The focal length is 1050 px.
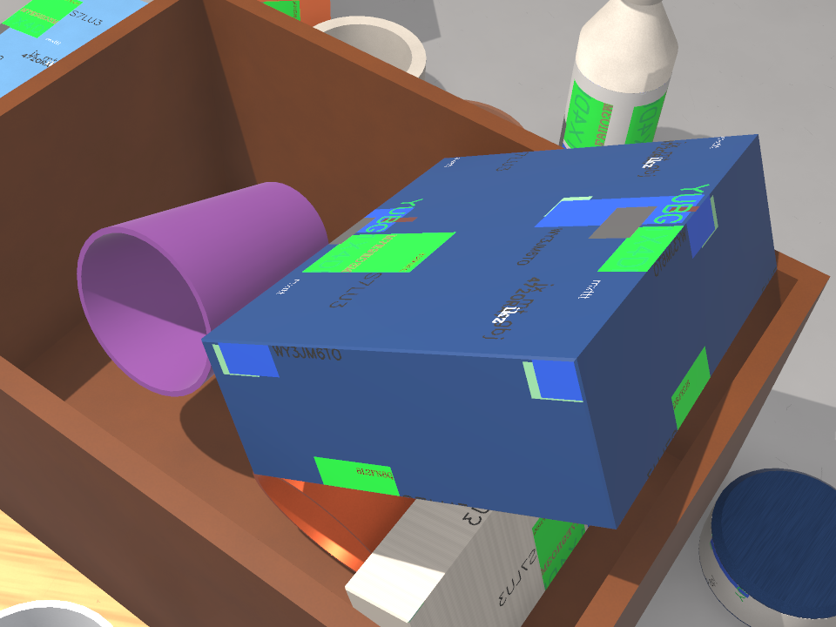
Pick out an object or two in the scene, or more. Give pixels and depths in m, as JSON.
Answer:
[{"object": "box", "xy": [507, 328], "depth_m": 0.341}]

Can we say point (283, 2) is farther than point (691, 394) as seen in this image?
Yes

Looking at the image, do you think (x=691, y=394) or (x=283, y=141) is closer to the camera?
(x=691, y=394)

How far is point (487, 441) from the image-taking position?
347 millimetres

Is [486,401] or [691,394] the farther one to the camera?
[691,394]

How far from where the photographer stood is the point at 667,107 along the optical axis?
806 millimetres

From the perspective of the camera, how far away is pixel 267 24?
573 mm

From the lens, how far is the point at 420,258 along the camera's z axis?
0.419m

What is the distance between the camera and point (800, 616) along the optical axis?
51.4cm

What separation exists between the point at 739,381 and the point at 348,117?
0.267 meters

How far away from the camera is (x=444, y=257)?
0.413 metres

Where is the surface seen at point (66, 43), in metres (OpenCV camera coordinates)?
(-0.266, -0.204, 0.794)

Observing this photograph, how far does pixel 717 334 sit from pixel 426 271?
116 millimetres

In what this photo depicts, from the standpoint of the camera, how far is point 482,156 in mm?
522

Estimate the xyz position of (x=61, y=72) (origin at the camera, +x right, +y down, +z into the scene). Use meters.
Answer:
(-0.182, -0.123, 0.536)

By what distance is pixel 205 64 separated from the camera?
626mm

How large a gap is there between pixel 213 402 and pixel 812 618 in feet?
1.120

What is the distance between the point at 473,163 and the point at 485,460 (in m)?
0.205
